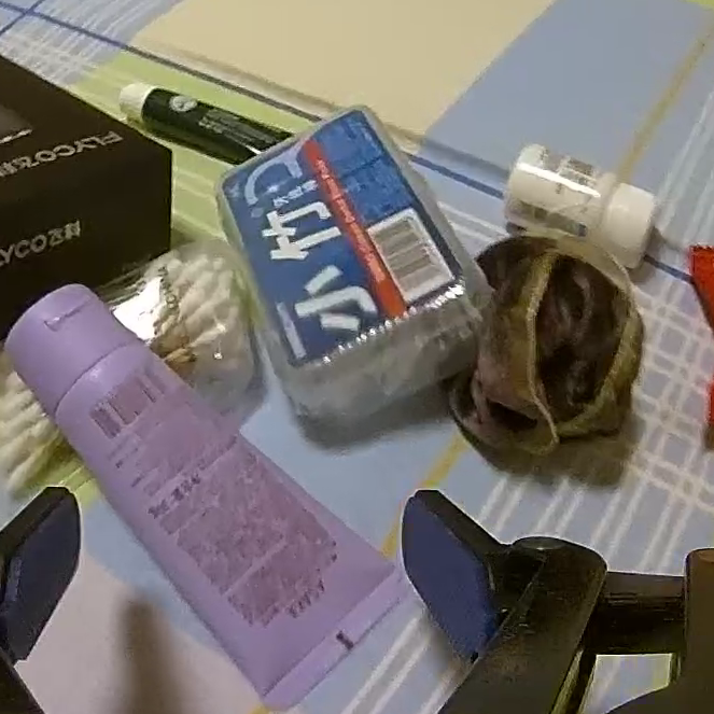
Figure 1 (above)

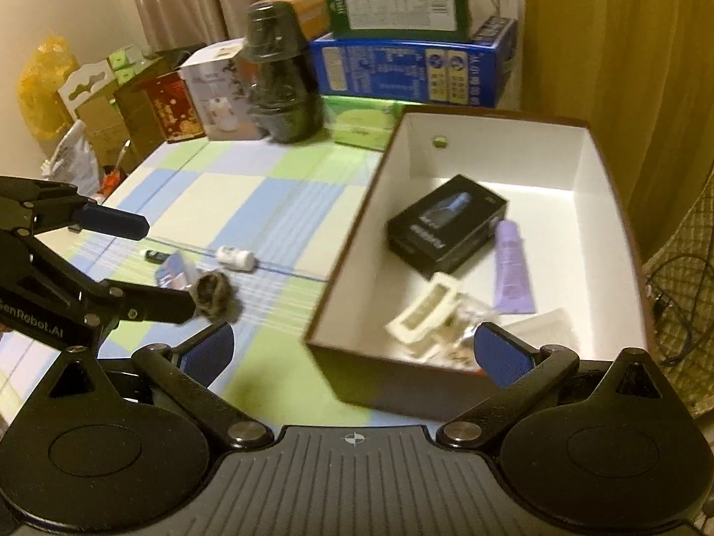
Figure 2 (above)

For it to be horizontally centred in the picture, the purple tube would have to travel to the left.
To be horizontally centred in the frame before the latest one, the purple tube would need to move right.
